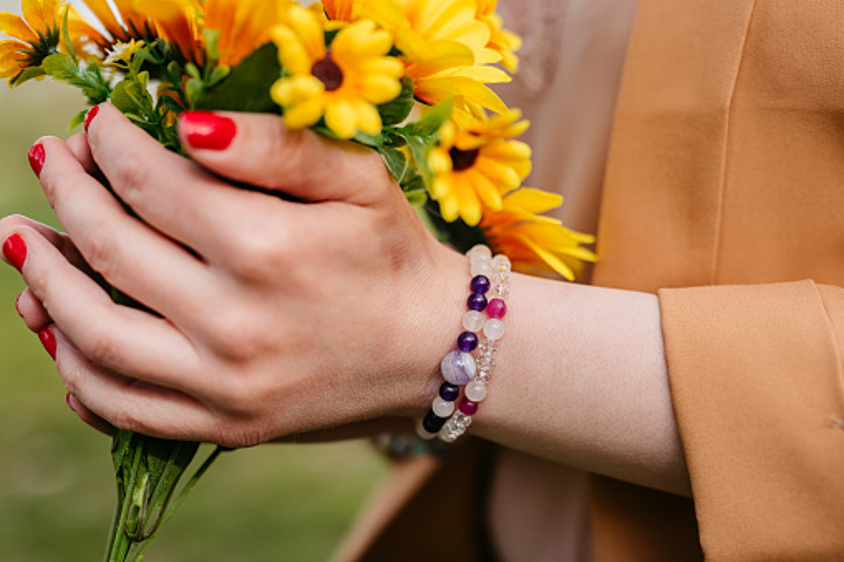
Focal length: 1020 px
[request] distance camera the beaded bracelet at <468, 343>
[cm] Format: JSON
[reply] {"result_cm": 34.6}
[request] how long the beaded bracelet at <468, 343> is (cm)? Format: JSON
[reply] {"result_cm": 6.7}
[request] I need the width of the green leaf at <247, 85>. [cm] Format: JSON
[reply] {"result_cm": 1.7}
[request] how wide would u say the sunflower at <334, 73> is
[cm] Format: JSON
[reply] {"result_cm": 3.6}
